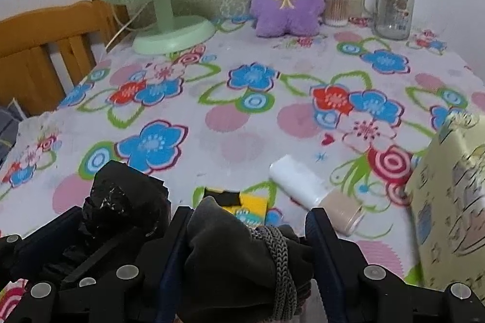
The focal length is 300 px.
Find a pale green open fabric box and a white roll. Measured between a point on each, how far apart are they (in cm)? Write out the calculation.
Pale green open fabric box: at (471, 196), depth ≈ 13.0 cm
White roll: at (302, 186), depth ≈ 24.2 cm
Gap across the image ≈ 8.0 cm
Depth gap = 24.2 - 13.0 = 11.2 cm
Straight-line distance = √(gap across the image² + depth gap²) = √(8.0² + 11.2²) = 13.8 cm
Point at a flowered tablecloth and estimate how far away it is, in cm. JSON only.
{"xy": [253, 118], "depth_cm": 34.7}
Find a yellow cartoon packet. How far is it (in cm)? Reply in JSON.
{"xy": [239, 201], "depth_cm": 22.8}
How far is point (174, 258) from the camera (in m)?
0.086
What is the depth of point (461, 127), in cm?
17.1
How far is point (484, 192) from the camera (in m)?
0.122
